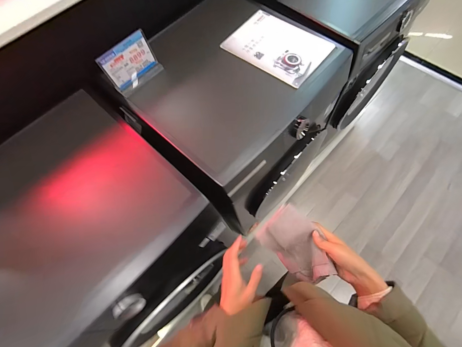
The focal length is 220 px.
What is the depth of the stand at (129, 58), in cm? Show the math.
Opposite edges: (108, 79), (151, 48)
True span ≈ 15.3 cm
Span in pixels = √((151 − 108)² + (79 − 48)²) = 53 px
Depth = focal length × true span ÷ span in pixels = 220 × 15.3 ÷ 53 = 63.5 cm
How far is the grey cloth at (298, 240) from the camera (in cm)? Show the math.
Opposite edges: (274, 212), (336, 275)
True span ≈ 17.5 cm
Span in pixels = √((336 − 274)² + (275 − 212)²) = 88 px
Depth = focal length × true span ÷ span in pixels = 220 × 17.5 ÷ 88 = 43.8 cm
